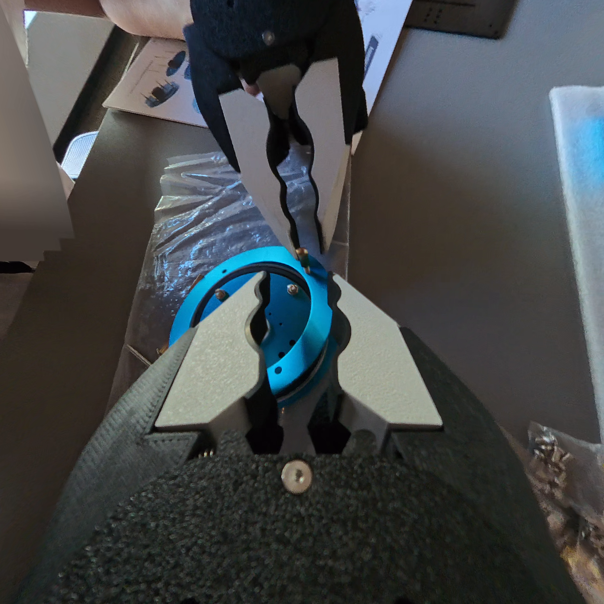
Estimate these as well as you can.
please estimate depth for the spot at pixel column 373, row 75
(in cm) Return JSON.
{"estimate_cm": 24.4}
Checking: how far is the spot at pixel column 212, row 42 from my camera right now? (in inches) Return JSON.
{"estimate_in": 5.1}
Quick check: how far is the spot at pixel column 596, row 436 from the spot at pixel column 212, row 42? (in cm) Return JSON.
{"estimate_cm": 30.5}
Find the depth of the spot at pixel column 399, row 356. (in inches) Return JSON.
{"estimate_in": 3.2}
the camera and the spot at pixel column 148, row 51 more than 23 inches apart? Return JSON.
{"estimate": false}
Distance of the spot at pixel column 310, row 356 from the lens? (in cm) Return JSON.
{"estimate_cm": 14.8}
